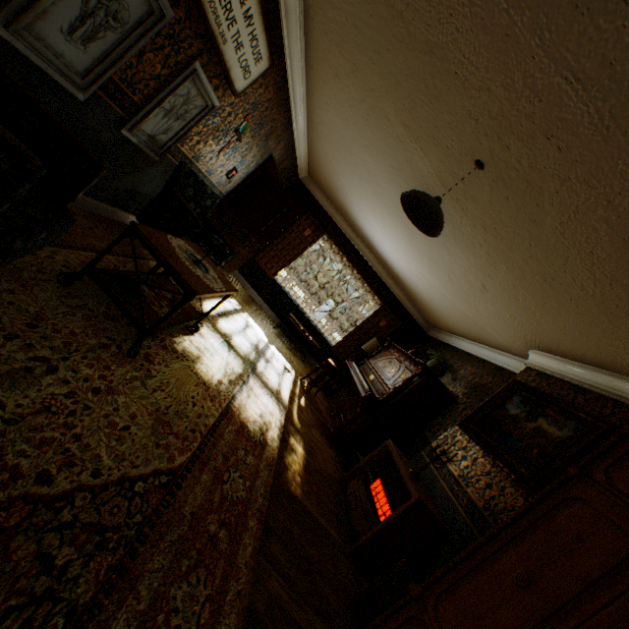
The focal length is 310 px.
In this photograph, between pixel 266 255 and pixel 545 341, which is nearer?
pixel 545 341

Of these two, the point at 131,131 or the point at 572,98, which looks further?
the point at 131,131

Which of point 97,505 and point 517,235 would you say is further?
point 517,235

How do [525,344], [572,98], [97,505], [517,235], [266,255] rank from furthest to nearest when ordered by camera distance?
[266,255], [525,344], [517,235], [572,98], [97,505]

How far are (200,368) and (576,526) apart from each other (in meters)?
3.13

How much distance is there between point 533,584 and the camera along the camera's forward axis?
1865 millimetres

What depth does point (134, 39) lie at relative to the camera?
95.0 inches

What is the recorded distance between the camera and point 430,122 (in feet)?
9.35

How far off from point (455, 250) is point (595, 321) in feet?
5.75

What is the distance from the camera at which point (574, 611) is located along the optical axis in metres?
1.65

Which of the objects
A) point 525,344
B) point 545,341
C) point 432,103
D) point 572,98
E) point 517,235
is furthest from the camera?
point 525,344

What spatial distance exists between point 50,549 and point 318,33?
4.54m

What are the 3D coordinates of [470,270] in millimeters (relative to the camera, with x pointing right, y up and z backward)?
(2119, 595, -4277)

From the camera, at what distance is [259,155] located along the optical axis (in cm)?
562

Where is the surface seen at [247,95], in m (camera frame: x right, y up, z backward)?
(-0.85, 2.77, -3.98)

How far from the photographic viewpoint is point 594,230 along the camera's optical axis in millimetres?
2227

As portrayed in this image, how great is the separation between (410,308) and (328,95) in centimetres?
573

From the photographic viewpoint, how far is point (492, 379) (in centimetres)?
520

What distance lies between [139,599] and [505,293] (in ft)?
14.1

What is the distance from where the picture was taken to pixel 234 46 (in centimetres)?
307

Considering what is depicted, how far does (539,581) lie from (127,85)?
471 cm

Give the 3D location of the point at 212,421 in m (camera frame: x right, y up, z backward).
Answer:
(-0.87, -0.91, -2.69)

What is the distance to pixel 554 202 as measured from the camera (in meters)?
2.34
